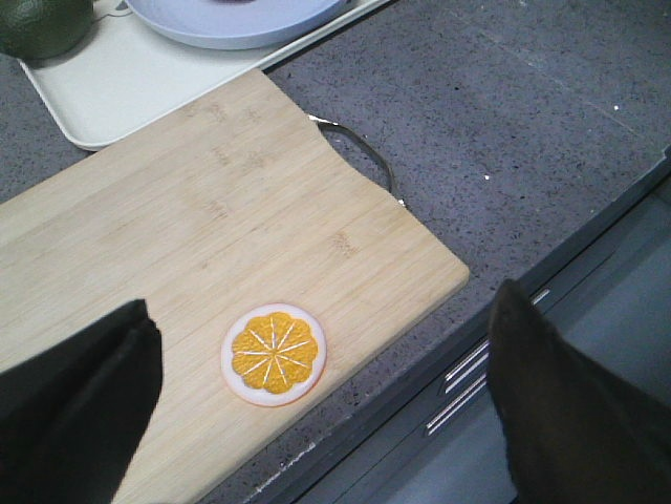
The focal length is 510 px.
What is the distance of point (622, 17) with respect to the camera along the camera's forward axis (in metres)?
0.44

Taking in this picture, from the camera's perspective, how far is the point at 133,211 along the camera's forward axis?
344 mm

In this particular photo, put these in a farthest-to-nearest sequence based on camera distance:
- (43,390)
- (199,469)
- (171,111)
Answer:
(171,111), (199,469), (43,390)

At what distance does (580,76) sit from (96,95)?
0.39 m

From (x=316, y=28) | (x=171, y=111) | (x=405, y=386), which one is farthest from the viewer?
(x=316, y=28)

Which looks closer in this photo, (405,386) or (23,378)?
(23,378)

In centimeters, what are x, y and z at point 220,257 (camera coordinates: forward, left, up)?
(32.1, 7.2, -1.8)

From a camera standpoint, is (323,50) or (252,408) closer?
(252,408)

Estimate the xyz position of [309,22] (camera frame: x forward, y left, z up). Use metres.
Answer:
(0.420, 0.022, 0.167)

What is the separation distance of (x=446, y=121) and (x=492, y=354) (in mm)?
306

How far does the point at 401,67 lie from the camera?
0.42 metres

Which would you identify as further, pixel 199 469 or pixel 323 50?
pixel 323 50

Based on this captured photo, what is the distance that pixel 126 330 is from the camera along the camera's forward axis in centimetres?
9.2

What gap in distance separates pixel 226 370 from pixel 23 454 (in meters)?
0.22

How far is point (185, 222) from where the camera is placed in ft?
1.11

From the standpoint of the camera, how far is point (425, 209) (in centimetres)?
34.9

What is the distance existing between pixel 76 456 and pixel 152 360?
2.5 cm

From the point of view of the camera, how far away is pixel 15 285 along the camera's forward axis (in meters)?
0.32

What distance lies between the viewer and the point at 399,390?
30.1 centimetres

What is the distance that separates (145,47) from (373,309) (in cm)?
32.1

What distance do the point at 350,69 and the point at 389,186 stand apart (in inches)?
4.92

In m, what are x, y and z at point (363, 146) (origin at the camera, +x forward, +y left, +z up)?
(0.380, -0.020, 0.061)

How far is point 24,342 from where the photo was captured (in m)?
0.30
